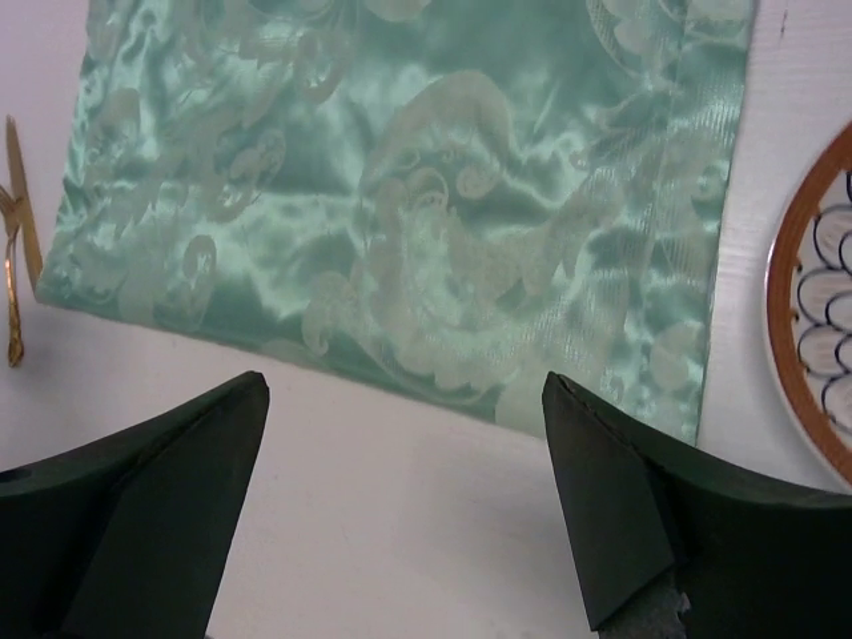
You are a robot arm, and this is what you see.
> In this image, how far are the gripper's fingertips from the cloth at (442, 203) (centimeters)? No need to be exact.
18
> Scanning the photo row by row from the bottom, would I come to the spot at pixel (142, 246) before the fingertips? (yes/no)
No
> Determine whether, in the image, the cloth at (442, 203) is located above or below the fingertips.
Above
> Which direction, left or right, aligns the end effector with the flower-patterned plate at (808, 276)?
right
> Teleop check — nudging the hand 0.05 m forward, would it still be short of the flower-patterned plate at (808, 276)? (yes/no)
Yes
